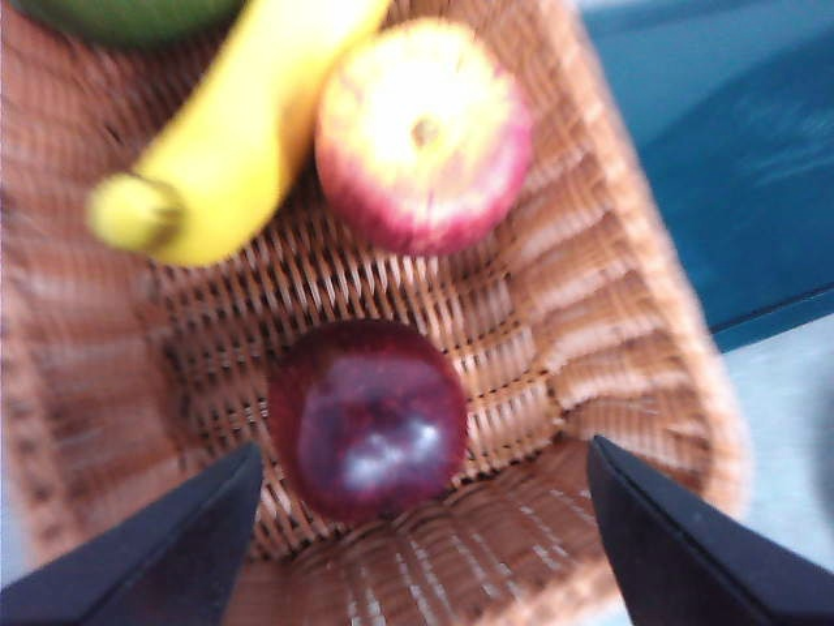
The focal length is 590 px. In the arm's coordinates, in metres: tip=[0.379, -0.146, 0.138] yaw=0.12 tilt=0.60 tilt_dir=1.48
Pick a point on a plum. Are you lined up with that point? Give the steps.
Plum: pixel (368, 419)
Spot straight below the gripper: (409, 455)
Offset right in the picture ~ -0.012 m
Offset up in the picture ~ 0.009 m
Picture right, in the arm's axes = (cos(yaw), sin(yaw)) = (cos(0.12), sin(0.12)) = (0.993, 0.120)
Picture up, in the arm's axes = (-sin(yaw), cos(yaw)) = (-0.120, 0.993)
Move = offset right * picture right + offset up * picture up = -0.012 * (0.993, 0.120) + 0.009 * (-0.120, 0.993) = (-0.013, 0.007) m
Target = tip + move = (0.379, -0.146) + (-0.013, 0.007) = (0.366, -0.139) m
Length of the move = sqrt((-0.013)**2 + 0.007**2) = 0.015 m
Lined up (within 0.02 m)? 0.015 < 0.02, so yes
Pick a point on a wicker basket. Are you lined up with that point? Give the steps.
Wicker basket: pixel (624, 300)
Spot straight below the gripper: (409, 455)
Offset right in the picture ~ 0.074 m
Offset up in the picture ~ 0.049 m
Picture right, in the arm's axes = (cos(yaw), sin(yaw)) = (cos(0.12), sin(0.12)) = (0.993, 0.120)
Picture up, in the arm's axes = (-sin(yaw), cos(yaw)) = (-0.120, 0.993)
Move = offset right * picture right + offset up * picture up = 0.074 * (0.993, 0.120) + 0.049 * (-0.120, 0.993) = (0.068, 0.058) m
Target = tip + move = (0.379, -0.146) + (0.068, 0.058) = (0.447, -0.088) m
Length of the move = sqrt(0.068**2 + 0.058**2) = 0.089 m
Lined up (within 0.02 m)? 0.089 >= 0.02, so no
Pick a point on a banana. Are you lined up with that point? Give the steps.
Banana: pixel (228, 131)
Spot straight below the gripper: (409, 455)
Offset right in the picture ~ -0.054 m
Offset up in the picture ~ 0.095 m
Picture right, in the arm's axes = (cos(yaw), sin(yaw)) = (cos(0.12), sin(0.12)) = (0.993, 0.120)
Picture up, in the arm's axes = (-sin(yaw), cos(yaw)) = (-0.120, 0.993)
Move = offset right * picture right + offset up * picture up = -0.054 * (0.993, 0.120) + 0.095 * (-0.120, 0.993) = (-0.065, 0.088) m
Target = tip + move = (0.379, -0.146) + (-0.065, 0.088) = (0.314, -0.058) m
Length of the move = sqrt((-0.065)**2 + 0.088**2) = 0.109 m
Lined up (within 0.02 m)? 0.109 >= 0.02, so no
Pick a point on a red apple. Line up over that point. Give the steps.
Red apple: pixel (425, 136)
Spot straight below the gripper: (409, 455)
Offset right in the picture ~ 0.004 m
Offset up in the picture ~ 0.092 m
Picture right, in the arm's axes = (cos(yaw), sin(yaw)) = (cos(0.12), sin(0.12)) = (0.993, 0.120)
Picture up, in the arm's axes = (-sin(yaw), cos(yaw)) = (-0.120, 0.993)
Move = offset right * picture right + offset up * picture up = 0.004 * (0.993, 0.120) + 0.092 * (-0.120, 0.993) = (-0.007, 0.092) m
Target = tip + move = (0.379, -0.146) + (-0.007, 0.092) = (0.372, -0.054) m
Length of the move = sqrt((-0.007)**2 + 0.092**2) = 0.092 m
Lined up before moving (within 0.02 m)? 0.092 >= 0.02, so no
